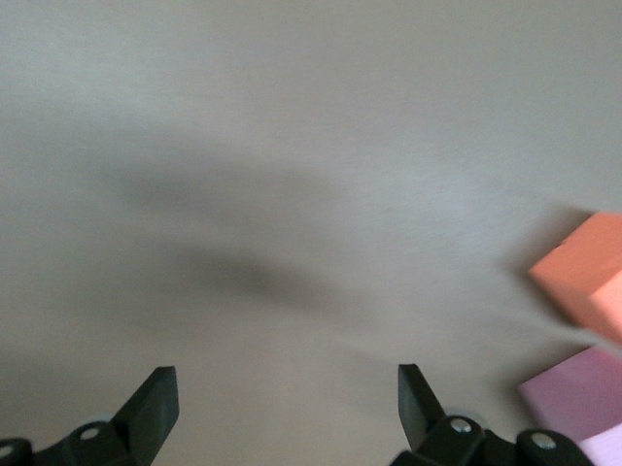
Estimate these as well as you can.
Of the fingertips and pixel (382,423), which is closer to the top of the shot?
the fingertips
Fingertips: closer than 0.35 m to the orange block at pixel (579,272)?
yep
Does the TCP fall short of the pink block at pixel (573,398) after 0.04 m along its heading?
yep
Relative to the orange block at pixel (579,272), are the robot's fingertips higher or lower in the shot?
lower
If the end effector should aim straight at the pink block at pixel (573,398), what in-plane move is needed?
right by 0.178 m, down by 0.054 m
